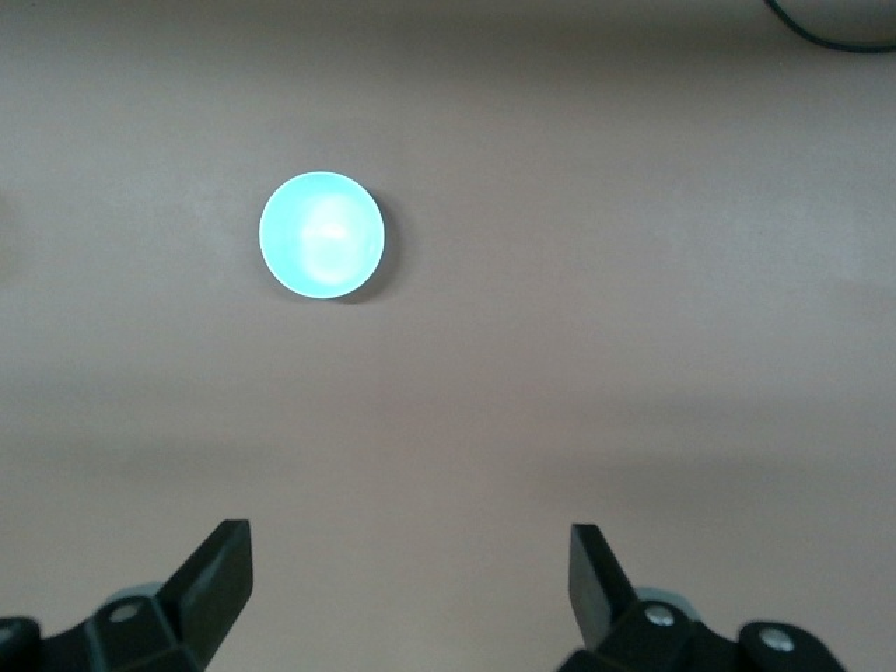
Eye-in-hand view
- axial distance tip to the light blue bowl seen at (322,231): 0.41 metres
- the light blue bowl seen at (322,231) left-right relation to gripper: left
- wrist image vertical delta from the tool axis to the light blue bowl seen at (322,231): up by 0.12 metres
